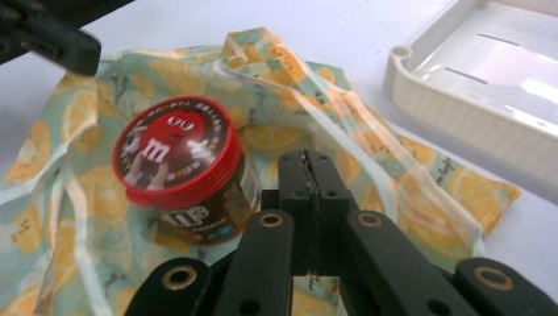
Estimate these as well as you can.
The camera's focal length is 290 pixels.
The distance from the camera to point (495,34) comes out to 10.6 inches.
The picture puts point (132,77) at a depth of 9.9 inches.
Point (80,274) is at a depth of 5.8 inches.
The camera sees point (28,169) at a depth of 7.4 inches.
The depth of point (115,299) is 5.5 inches.
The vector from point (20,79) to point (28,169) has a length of 8.6 inches.
